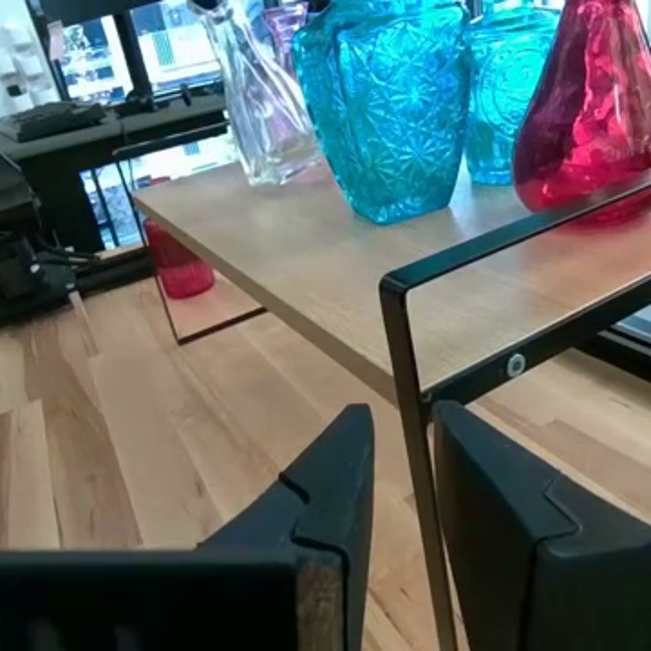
(1) Is the direct distance between the red vase at (603, 132) and the gripper's fingertips at most 10 centimetres?
Options: No | Yes
Solution: No
(2) Would the fingertips overshoot the level of the large teal-blue vase at (382, 51) were the gripper moved 8 centimetres forward along its axis?
Options: Yes | No
Solution: No
(3) Is the large teal-blue vase at (382, 51) positioned on the right or on the left of the red vase at (603, 132), as seen in the image?
Options: right | left
Solution: left
(4) What's the vertical direction in the image for the gripper to retreat from the large teal-blue vase at (382, 51)?
Options: up | down
Solution: down
